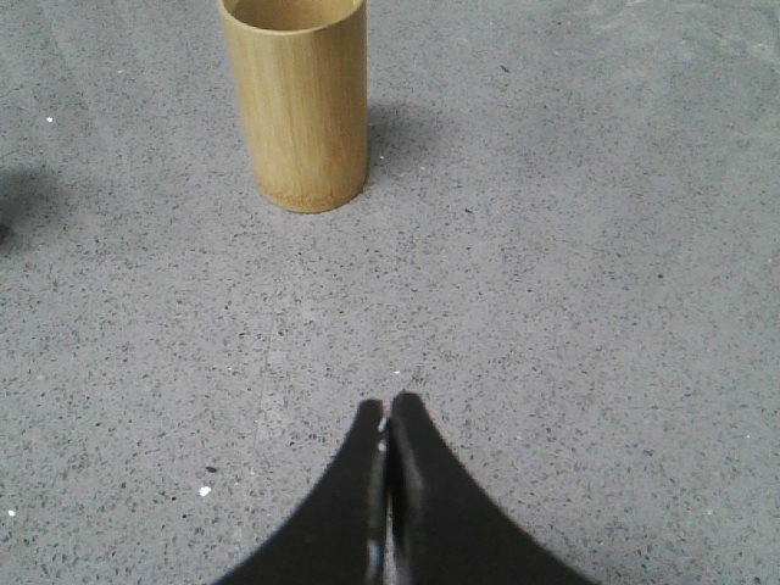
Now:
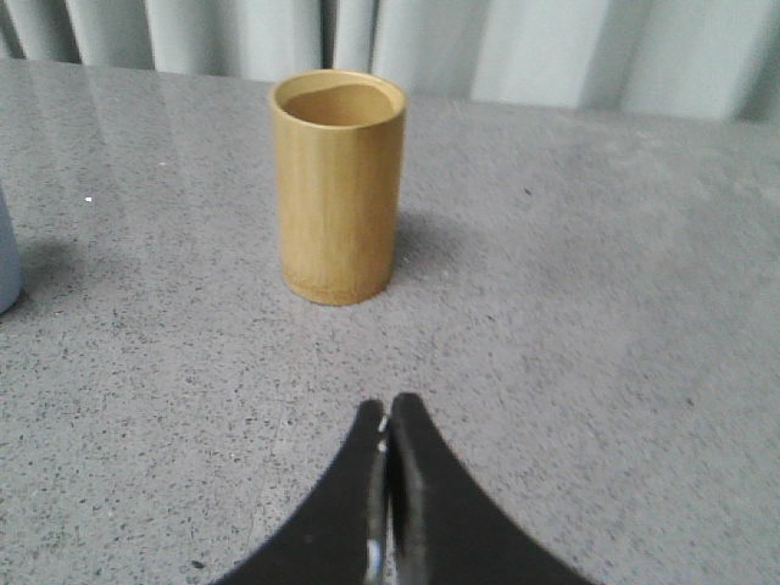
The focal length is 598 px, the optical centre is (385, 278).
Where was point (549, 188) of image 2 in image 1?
[525, 61]
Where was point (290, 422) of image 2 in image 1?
[281, 332]
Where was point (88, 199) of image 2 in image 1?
[49, 119]
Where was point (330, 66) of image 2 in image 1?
out of view
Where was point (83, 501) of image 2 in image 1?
[98, 424]
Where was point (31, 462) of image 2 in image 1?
[43, 393]
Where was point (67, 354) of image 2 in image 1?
[57, 286]
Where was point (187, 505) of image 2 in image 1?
[194, 418]
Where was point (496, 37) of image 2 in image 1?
out of view
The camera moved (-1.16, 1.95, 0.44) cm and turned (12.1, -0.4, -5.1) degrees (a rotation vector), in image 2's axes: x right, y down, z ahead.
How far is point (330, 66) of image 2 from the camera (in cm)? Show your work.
Match in image 1: out of view, so can't triangulate
Depth by eye ≈ 68.8 cm
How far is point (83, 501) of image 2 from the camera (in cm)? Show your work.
Match in image 1: (98, 424)
Lens distortion: small
With the camera's turn undone = (98, 424) rotated by (-12.1, 0.4, 5.1) degrees = (64, 537)
Shift in y = 537 - 501 = 36 px
Pixels from centre = 537 - 278 = 259 px
Depth = (focal length * move down - pixels from centre * move ahead) / shift = (598 * 1.95 - 259 * 0.44) / 36 = (1166.1 - 113.96) / 36 = 1052.14 / 36 = 29.2 cm
